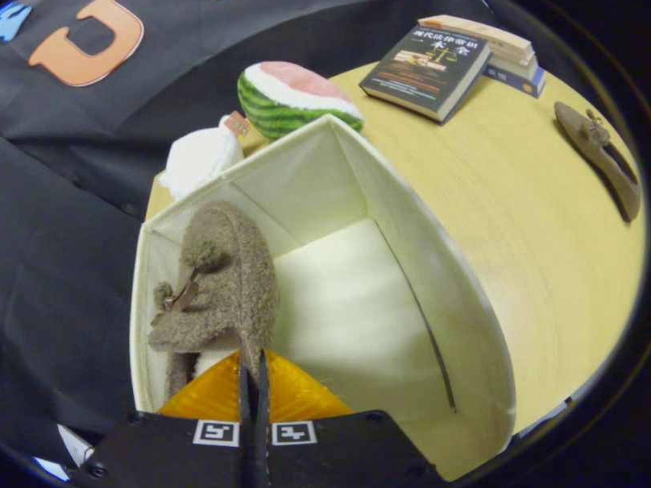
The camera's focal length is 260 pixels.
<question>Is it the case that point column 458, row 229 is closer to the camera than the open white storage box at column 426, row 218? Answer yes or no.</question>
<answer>No</answer>
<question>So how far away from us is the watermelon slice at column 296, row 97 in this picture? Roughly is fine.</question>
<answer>288 mm</answer>
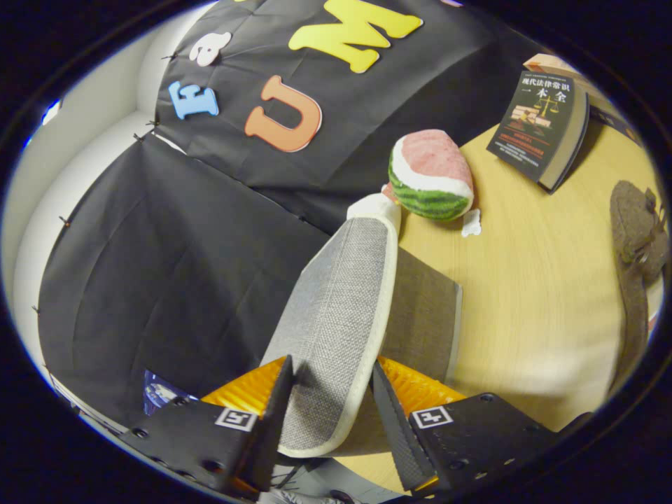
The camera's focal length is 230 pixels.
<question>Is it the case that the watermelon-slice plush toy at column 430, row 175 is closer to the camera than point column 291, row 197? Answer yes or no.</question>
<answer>Yes</answer>
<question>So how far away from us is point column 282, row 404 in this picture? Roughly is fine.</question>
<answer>83 mm</answer>
